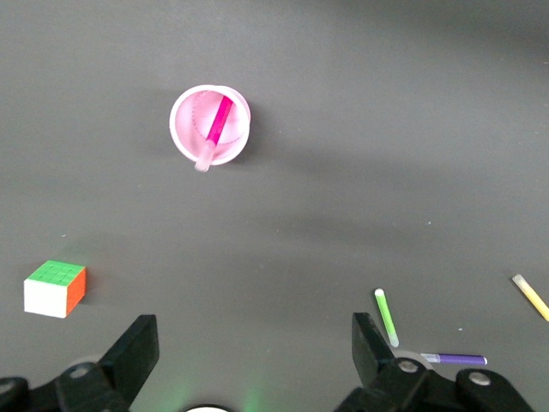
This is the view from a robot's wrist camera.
What is the current distance between the fingertips and the pink marker at column 207, row 154? 0.271 m
